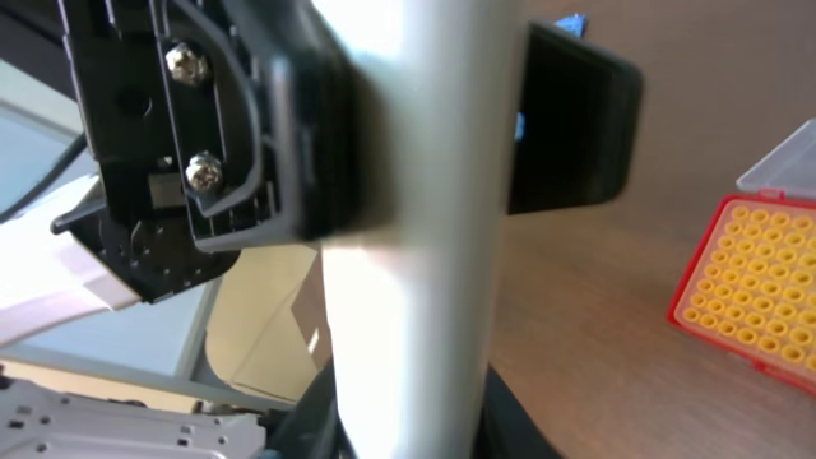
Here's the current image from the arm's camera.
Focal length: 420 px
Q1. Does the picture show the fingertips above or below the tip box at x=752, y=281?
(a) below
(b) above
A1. a

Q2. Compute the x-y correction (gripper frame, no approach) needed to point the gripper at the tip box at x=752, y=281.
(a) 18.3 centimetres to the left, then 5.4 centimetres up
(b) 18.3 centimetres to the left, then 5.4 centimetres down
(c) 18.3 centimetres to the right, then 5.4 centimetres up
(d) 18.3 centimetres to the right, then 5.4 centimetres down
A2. d

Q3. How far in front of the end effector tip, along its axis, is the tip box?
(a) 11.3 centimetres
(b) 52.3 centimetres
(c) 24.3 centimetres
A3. a

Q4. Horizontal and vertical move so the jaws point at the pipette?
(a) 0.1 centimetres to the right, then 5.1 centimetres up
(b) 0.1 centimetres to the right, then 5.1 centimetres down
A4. a

